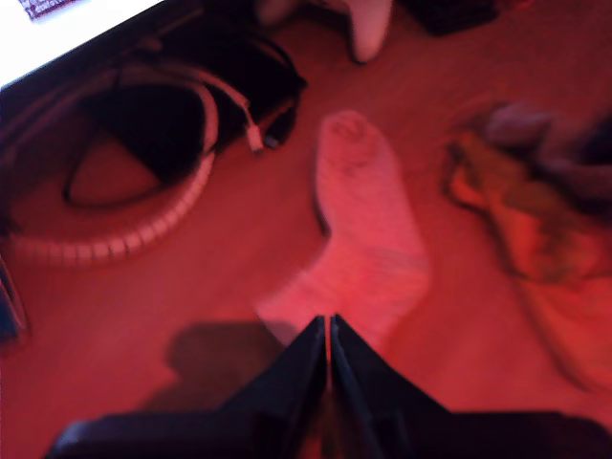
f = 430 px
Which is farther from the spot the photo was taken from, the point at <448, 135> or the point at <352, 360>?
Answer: the point at <448, 135>
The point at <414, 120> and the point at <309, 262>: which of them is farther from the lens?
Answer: the point at <414, 120>
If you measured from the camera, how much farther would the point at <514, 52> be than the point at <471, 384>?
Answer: approx. 7.4 inches
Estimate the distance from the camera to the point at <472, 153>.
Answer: approx. 14.7 inches
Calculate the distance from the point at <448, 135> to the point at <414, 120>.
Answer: approx. 1.4 inches
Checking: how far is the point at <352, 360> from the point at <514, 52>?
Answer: approx. 19.1 inches
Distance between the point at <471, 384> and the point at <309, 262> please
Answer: approx. 5.6 inches
